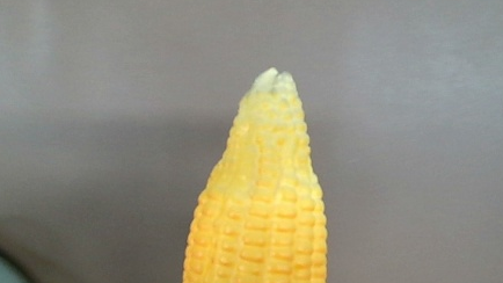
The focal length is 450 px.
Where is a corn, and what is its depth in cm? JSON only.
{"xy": [255, 258], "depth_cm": 11.8}
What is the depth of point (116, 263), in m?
0.45
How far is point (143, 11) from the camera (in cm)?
39.9
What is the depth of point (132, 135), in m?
0.42
